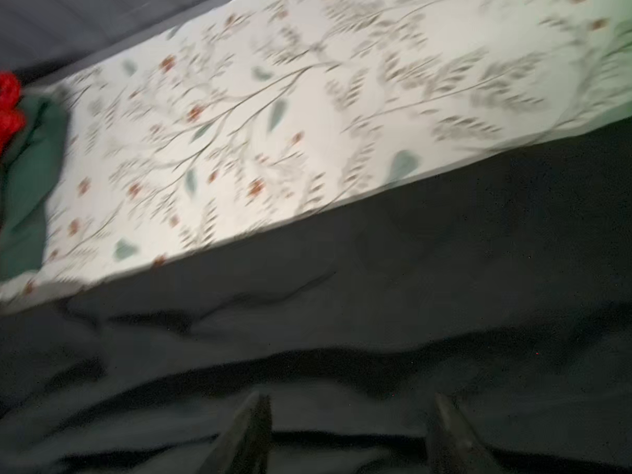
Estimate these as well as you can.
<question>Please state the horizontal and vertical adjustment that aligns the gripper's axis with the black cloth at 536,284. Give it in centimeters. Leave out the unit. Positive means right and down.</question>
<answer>10.7, 3.6</answer>
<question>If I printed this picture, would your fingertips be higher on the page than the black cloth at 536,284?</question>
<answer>no</answer>
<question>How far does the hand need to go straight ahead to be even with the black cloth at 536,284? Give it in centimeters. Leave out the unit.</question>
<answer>9.8</answer>
